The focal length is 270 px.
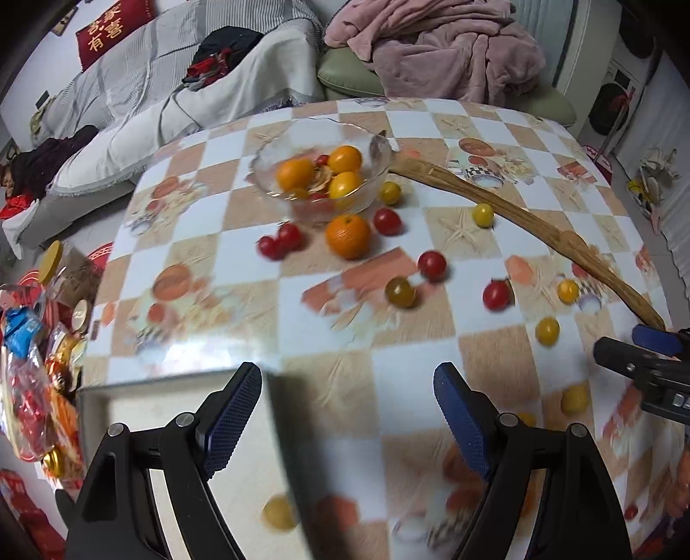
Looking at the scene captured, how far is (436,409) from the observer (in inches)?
6.51

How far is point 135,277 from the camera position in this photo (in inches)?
8.92

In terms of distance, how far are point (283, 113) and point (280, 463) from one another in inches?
16.51

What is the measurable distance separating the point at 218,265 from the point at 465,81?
78.1cm

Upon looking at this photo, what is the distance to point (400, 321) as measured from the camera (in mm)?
194

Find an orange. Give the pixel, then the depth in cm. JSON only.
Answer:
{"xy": [348, 236], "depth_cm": 19.7}

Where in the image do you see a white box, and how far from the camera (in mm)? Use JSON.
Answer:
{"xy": [241, 463], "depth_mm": 150}

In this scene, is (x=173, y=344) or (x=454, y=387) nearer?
(x=454, y=387)

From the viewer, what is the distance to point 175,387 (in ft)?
0.545

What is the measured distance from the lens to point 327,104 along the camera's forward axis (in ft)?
1.053

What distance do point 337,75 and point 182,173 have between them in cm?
63.7

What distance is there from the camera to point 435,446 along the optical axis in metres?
0.154

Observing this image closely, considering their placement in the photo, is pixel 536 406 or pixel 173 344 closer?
pixel 536 406

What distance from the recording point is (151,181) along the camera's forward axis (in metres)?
0.299

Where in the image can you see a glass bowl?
[324,170]

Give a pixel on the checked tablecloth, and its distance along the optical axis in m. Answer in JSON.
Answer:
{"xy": [410, 379], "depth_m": 0.176}

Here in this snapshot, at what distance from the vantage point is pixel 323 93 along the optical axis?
27.32 inches

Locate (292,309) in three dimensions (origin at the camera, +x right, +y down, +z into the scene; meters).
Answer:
(-0.042, 0.012, 0.202)

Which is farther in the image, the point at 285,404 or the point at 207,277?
the point at 207,277

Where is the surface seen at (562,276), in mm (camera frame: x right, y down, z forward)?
(214, -17, 201)

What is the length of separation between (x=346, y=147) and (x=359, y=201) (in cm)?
7.0
